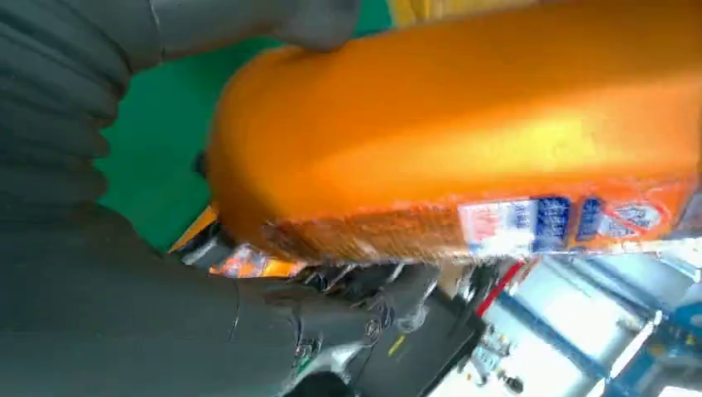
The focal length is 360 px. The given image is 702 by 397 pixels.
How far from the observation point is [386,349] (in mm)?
1054

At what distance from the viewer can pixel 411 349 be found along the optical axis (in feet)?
3.31

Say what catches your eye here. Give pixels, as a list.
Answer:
- bottle [463,149]

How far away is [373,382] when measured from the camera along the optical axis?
39.80 inches

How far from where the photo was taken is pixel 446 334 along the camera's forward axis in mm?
979

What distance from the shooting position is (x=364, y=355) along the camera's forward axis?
3.506ft

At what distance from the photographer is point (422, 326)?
103.5cm

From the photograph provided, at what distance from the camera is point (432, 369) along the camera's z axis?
3.093ft

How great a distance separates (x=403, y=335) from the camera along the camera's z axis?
105.1cm

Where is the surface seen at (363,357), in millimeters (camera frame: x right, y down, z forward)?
(35, 468, 1066)
